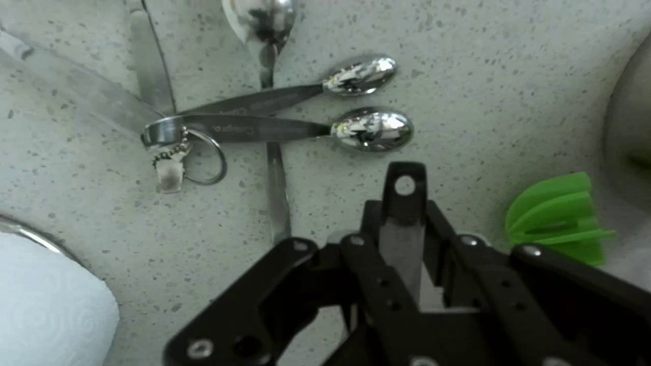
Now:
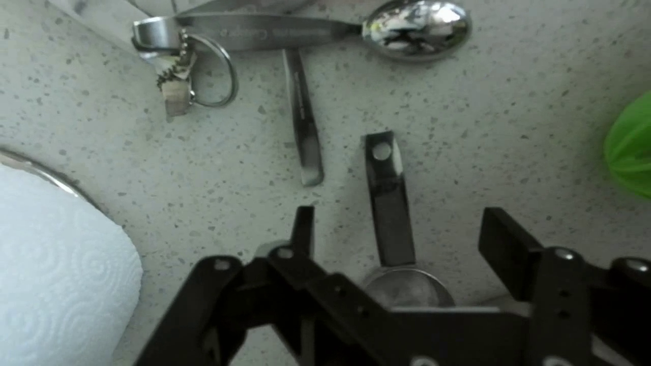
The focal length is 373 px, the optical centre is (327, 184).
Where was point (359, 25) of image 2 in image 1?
[329, 126]
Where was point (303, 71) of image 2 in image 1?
[281, 156]
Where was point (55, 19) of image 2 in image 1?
[60, 105]
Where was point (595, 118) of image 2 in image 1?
[499, 197]
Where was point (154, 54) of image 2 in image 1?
[159, 145]
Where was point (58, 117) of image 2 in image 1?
[52, 185]
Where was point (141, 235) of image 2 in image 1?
[119, 286]
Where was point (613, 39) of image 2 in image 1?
[513, 142]
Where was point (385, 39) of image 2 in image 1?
[347, 137]
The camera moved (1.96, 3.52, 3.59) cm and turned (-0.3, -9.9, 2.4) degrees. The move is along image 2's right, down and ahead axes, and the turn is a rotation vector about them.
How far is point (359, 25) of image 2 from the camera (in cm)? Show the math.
Match in image 1: (329, 126)
Lens distortion: small
Corrected for the turn = (329, 126) rotated by (0.3, 9.9, -2.4) degrees = (392, 122)
Disparity in y = 122 - 25 = 97 px
Pixels from centre = 122 - 184 = -62 px
Depth = (focal length * move down - pixels from centre * move ahead) / disparity = (373 * 3.52 - (-62) * 3.59) / 97 = (1312.96 - (-222.58)) / 97 = 1535.54 / 97 = 15.8 cm
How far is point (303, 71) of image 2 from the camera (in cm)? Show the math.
Match in image 1: (281, 156)
Lens distortion: small
Corrected for the turn = (281, 156) rotated by (0.3, 9.9, -2.4) degrees = (345, 155)
Disparity in y = 155 - 71 = 84 px
Pixels from centre = 155 - 184 = -29 px
Depth = (focal length * move down - pixels from centre * move ahead) / disparity = (373 * 3.52 - (-29) * 3.59) / 84 = (1312.96 - (-104.11)) / 84 = 1417.07 / 84 = 16.9 cm
